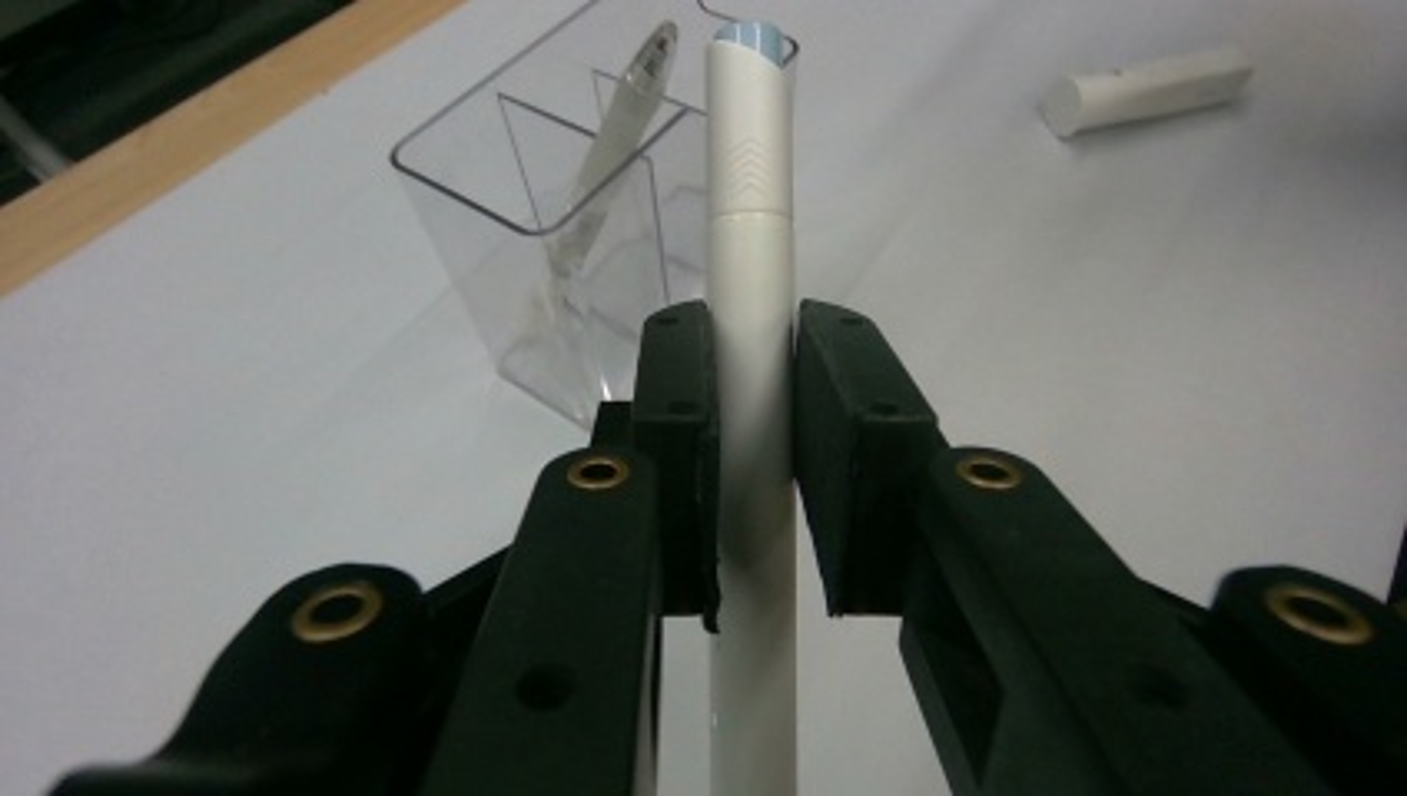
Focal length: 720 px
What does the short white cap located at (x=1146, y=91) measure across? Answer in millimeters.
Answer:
The short white cap located at (x=1146, y=91) measures 24 mm across.
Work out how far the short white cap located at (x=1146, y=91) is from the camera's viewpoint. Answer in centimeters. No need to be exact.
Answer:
Measured from the camera, the short white cap located at (x=1146, y=91) is 32 cm away.
